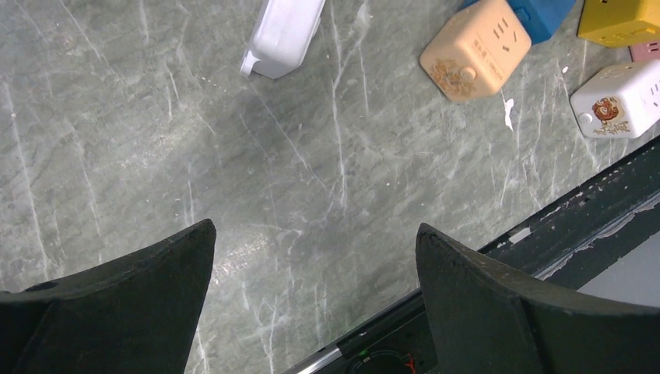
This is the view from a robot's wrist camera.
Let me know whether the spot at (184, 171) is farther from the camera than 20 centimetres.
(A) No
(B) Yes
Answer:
B
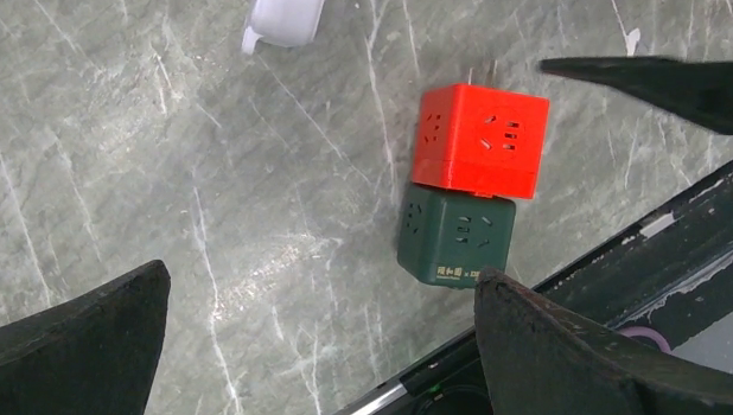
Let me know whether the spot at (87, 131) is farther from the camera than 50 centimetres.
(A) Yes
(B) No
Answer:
B
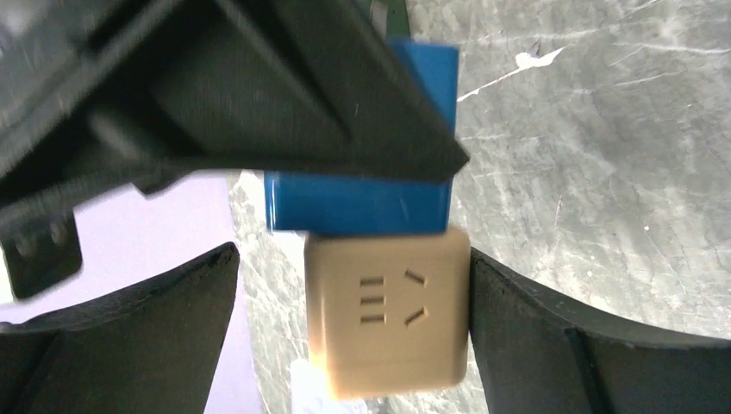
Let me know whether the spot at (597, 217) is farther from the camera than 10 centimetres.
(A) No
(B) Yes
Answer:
B
